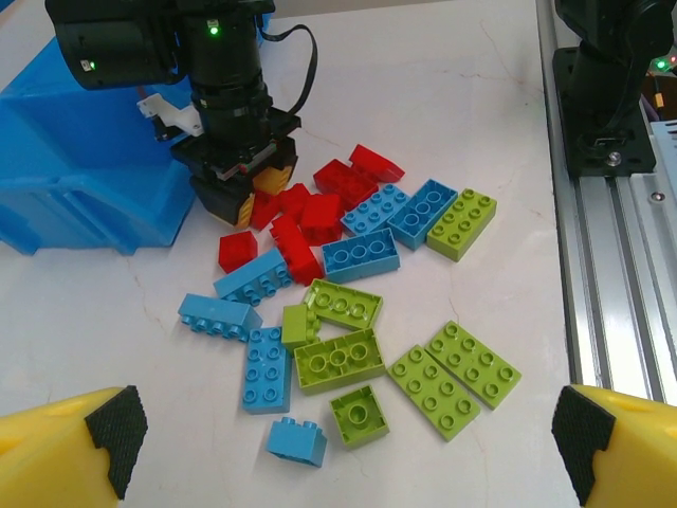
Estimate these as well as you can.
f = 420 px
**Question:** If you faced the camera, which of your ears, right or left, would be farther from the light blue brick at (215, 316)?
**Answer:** Left

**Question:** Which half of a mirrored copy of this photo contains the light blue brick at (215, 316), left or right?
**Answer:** Right

